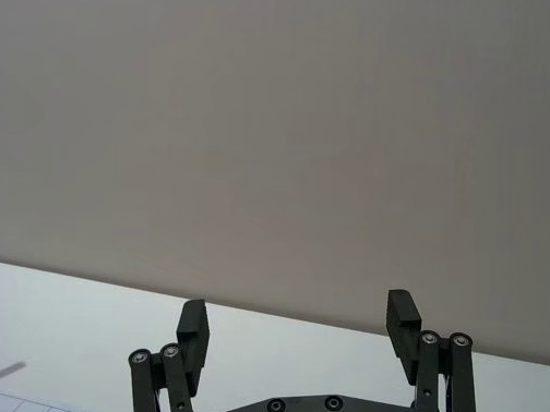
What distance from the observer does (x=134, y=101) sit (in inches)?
15.96

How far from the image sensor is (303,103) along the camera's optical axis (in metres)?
0.360

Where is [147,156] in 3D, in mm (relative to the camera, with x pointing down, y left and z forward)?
(-49, 126, 428)

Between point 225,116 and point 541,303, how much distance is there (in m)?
0.328

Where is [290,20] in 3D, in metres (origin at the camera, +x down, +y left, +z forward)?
(-0.147, -0.013, 0.334)

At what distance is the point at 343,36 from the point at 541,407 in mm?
345

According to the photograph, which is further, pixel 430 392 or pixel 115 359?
pixel 115 359

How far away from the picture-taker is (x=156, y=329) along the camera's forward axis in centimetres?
43.6

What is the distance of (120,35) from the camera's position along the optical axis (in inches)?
14.99

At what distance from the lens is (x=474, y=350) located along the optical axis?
41.7 centimetres

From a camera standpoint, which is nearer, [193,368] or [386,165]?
[193,368]

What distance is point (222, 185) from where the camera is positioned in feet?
1.370

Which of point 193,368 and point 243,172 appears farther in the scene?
point 243,172

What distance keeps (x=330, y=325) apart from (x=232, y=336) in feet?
0.334

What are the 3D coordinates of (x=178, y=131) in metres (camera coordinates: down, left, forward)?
(-0.071, 0.091, 0.406)

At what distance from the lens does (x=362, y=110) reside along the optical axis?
0.349m

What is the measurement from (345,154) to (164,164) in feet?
0.588

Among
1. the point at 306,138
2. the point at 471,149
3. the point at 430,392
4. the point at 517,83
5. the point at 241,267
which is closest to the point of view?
the point at 430,392

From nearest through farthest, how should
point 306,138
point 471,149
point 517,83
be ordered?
point 517,83, point 471,149, point 306,138

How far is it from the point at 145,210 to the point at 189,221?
5.0 cm

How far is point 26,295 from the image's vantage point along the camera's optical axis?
18.86 inches

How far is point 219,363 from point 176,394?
0.288 meters

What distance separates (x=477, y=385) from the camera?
373 mm
